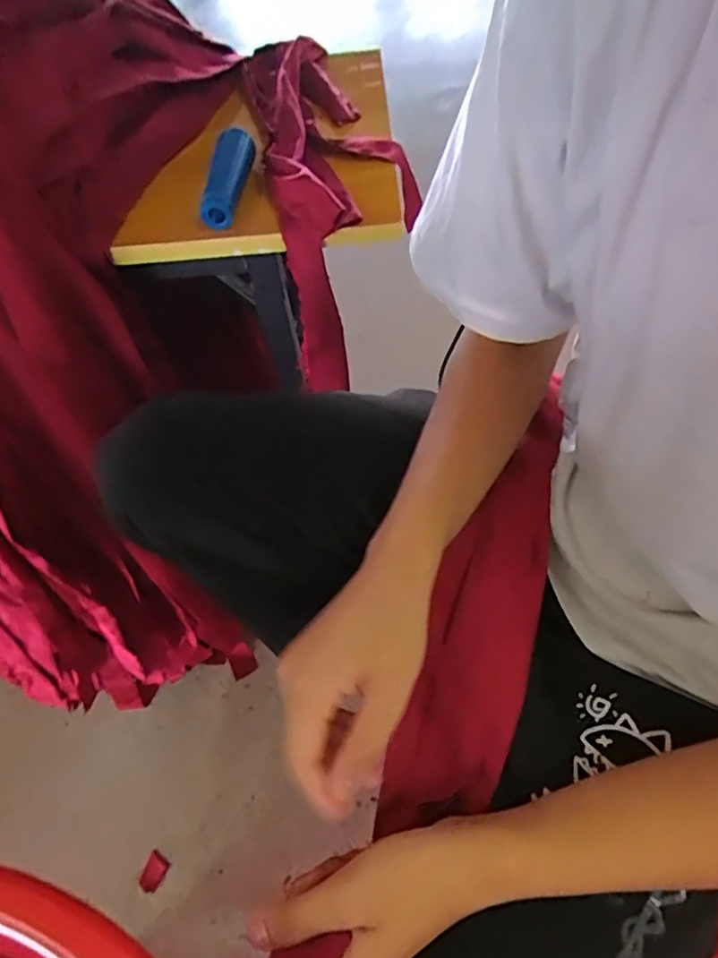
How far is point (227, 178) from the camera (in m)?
0.52
